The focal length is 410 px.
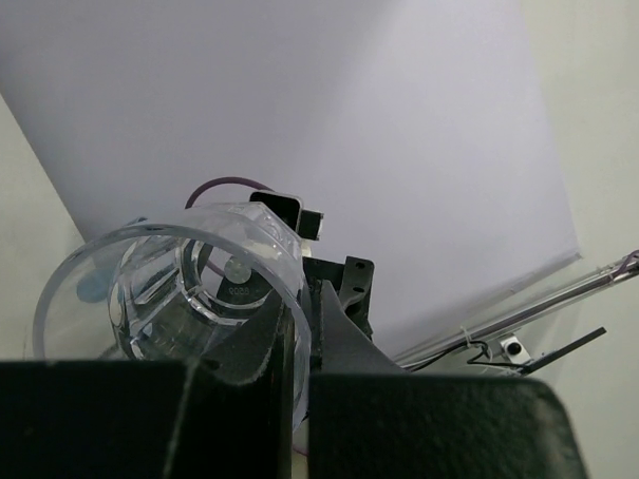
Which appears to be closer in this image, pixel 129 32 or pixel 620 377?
pixel 129 32

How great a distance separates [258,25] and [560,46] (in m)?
0.602

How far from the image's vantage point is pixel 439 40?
73.5 centimetres

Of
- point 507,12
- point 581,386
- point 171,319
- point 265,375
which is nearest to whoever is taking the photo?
point 265,375

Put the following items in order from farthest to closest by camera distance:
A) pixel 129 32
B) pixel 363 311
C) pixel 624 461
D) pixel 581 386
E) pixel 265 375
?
pixel 624 461 > pixel 581 386 > pixel 129 32 > pixel 363 311 > pixel 265 375

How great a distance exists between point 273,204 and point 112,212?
20.43 inches

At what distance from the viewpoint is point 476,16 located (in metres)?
0.732

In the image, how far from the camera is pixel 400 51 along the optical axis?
0.730 meters

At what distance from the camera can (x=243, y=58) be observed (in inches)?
27.58

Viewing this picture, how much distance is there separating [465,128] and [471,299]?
13.52 inches

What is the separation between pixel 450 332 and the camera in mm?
864

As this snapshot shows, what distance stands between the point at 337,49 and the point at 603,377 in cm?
101.7

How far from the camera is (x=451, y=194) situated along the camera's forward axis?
796 mm

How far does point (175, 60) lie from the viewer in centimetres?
69.2

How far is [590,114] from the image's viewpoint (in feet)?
2.808

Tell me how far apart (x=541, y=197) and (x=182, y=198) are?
2.289 ft

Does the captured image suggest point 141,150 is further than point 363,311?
Yes

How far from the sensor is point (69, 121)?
0.696m

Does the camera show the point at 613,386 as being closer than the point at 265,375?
No

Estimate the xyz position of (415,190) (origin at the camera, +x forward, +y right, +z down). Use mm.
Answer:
(786, 183, -94)

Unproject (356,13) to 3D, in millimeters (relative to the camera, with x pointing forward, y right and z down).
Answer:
(708, 64, -392)

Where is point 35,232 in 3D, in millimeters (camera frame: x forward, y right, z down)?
(580, -400, -10)

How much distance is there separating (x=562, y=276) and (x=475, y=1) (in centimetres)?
61.1
